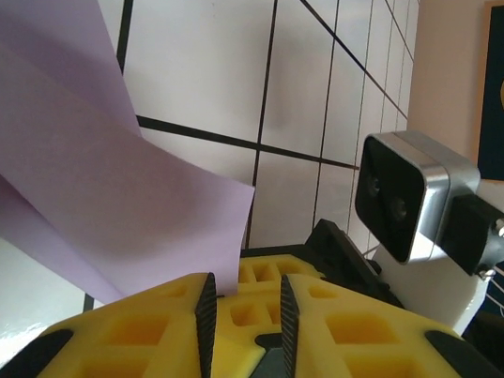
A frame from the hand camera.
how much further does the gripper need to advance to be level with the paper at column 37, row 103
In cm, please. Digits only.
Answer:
2.2
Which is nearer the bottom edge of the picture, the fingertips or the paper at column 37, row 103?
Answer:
The fingertips
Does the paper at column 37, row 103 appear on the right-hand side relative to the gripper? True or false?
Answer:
False
